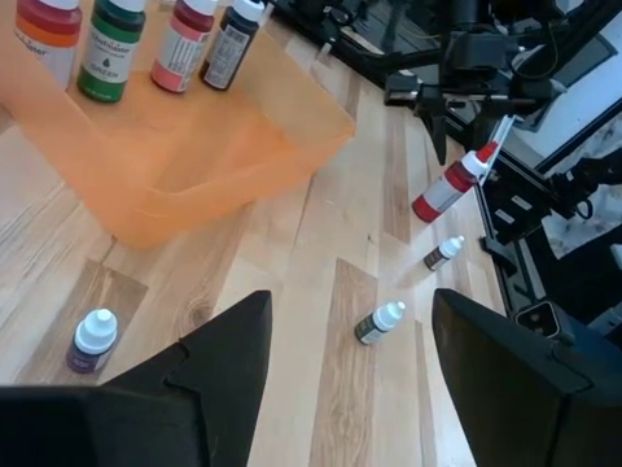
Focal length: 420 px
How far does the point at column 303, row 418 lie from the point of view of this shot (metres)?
roughly 0.273 m
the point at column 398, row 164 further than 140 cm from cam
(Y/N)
N
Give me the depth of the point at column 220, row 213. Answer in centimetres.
roughly 33.8 cm
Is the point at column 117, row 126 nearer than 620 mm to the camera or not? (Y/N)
Y
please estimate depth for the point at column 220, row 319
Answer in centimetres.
roughly 8.6 cm
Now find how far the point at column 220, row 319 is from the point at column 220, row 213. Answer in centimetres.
roughly 25.9 cm
